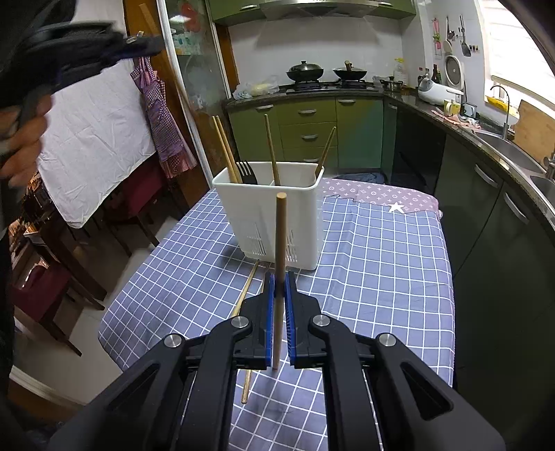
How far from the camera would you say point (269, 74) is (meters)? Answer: Around 1.718 m.
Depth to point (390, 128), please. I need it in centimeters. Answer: I'd estimate 131.5 cm.
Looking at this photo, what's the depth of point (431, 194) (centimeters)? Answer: It's 91.3 cm away.
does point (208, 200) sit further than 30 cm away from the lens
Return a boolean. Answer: true
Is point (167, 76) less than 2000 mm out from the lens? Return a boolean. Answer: true
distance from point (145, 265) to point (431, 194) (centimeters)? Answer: Estimated: 126.0 cm.
